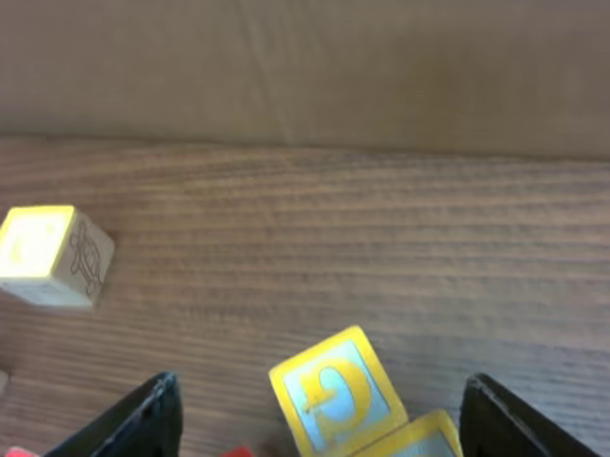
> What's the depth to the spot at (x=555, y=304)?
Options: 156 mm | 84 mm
156 mm
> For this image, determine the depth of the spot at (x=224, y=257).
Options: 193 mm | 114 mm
193 mm
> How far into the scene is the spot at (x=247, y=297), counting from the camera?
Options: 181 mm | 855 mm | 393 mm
181 mm
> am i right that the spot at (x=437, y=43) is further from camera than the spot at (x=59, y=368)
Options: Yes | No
No
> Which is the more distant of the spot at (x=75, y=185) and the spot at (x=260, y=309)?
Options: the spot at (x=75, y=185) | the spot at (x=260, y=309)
the spot at (x=75, y=185)
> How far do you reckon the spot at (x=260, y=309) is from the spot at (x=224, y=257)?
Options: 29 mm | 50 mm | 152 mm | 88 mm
29 mm
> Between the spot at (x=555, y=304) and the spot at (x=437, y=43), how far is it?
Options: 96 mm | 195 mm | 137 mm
96 mm
